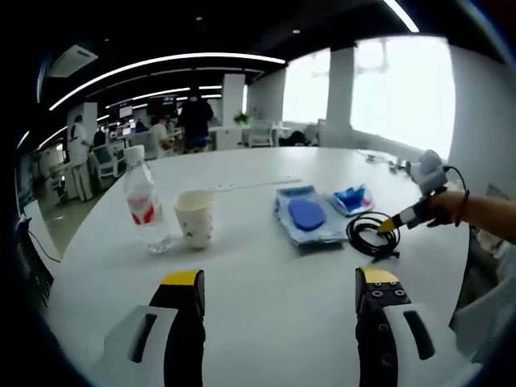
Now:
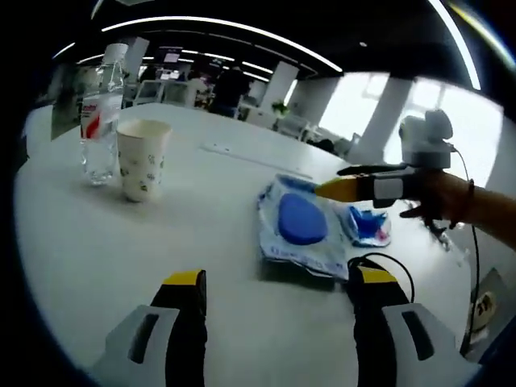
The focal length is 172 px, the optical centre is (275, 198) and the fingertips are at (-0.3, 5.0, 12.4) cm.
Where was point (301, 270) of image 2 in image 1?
[320, 242]
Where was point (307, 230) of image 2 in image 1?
[313, 220]
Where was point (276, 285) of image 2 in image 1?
[309, 255]
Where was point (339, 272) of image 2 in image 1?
[341, 235]
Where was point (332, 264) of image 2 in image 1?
[336, 233]
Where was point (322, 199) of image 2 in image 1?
[314, 195]
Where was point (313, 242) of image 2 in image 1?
[319, 225]
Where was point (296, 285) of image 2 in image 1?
[320, 252]
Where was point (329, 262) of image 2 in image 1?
[333, 232]
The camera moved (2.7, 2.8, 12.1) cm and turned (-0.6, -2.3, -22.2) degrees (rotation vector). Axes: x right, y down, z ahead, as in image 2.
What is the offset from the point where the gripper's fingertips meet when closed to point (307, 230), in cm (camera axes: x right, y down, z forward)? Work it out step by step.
Same point in image 1: (313, 220)
Lens distortion: small
Without the rotation = (313, 220) rotated by (0.6, 2.3, 22.2) degrees = (309, 233)
Parallax in y = 233 - 230 = 3 px, too small to triangulate
Depth by eye ≈ 21.6 cm
Right of the camera ≈ 4.2 cm
Down from the camera ≈ 4.1 cm
From the fingertips = (right, down, depth) - fingertips = (4.2, 4.1, 21.6) - (-0.3, 5.0, 12.4) = (4.5, -0.9, 9.2) cm
Would the fingertips close on that exact spot? no
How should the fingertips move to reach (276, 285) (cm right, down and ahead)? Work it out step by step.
Same point in image 1: (309, 255)
Lens distortion: small
Without the rotation = (309, 255) rotated by (0.6, 2.3, 22.2) degrees = (292, 263)
Parallax in y = 263 - 285 = -22 px
Pixels from centre = 263 - 198 = 65 px
Depth = (focal length * move down - pixels from centre * move ahead) / parallax = (172 * 2.8 - 65 * 12.1) / (-22) = (481.6 - 786.5) / (-22) = -304.9 / (-22) = 13.9 cm
Right of the camera ≈ 0.1 cm
Down from the camera ≈ 7.8 cm
From the fingertips = (right, down, depth) - fingertips = (0.1, 7.8, 13.9) - (-0.3, 5.0, 12.4) = (0.4, 2.8, 1.5) cm
Would the fingertips close on that exact spot? no
